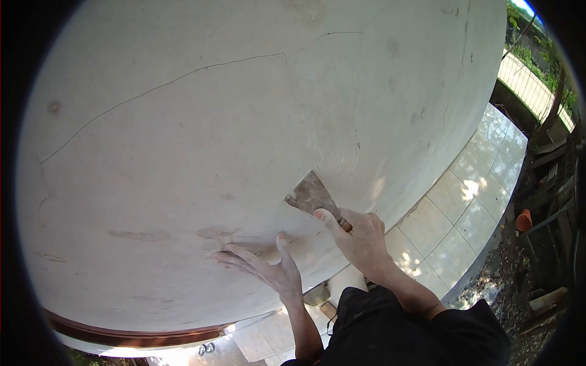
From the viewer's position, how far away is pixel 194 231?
7.70 inches

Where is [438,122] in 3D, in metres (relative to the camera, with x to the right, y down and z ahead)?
(0.401, -0.191, 0.424)

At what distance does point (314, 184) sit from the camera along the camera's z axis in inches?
9.87

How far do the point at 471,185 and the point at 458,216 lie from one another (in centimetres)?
38.3

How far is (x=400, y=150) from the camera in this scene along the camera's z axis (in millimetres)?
377

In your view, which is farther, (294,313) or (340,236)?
(294,313)

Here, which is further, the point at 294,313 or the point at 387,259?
the point at 294,313

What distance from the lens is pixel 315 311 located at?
4.378 ft

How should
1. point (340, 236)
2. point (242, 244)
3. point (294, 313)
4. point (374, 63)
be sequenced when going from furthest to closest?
point (294, 313)
point (242, 244)
point (340, 236)
point (374, 63)

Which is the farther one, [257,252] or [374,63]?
[257,252]

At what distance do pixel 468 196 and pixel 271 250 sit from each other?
1.869 meters

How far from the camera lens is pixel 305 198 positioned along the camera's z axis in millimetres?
257

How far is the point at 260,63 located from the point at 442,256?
1.679 metres

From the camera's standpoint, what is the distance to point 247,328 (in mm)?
1426

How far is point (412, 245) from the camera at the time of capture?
51.78 inches

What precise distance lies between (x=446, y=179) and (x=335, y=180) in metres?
1.700

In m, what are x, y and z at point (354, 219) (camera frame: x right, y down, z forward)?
(0.073, 0.045, 0.258)

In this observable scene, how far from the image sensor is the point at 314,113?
0.177 metres

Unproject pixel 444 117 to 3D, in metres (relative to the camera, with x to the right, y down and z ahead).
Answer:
(0.435, -0.216, 0.428)

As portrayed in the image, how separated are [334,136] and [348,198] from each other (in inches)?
7.78

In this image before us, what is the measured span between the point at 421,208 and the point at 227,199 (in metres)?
1.653

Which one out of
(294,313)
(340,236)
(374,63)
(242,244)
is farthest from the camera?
(294,313)

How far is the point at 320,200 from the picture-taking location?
261 mm
